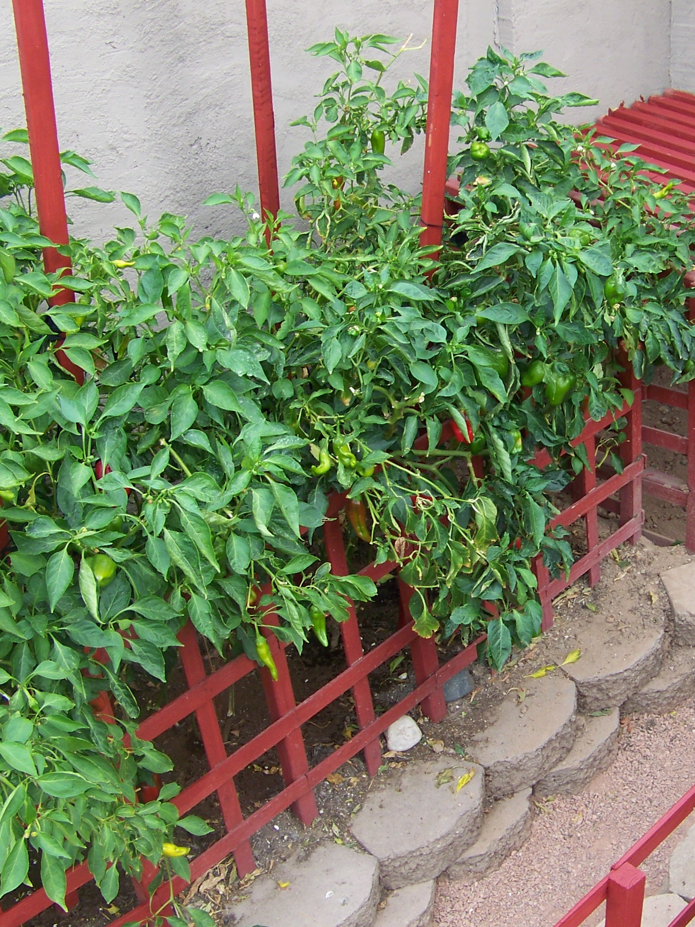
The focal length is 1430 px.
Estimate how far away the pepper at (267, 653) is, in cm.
251.2
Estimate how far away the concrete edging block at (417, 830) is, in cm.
295.3
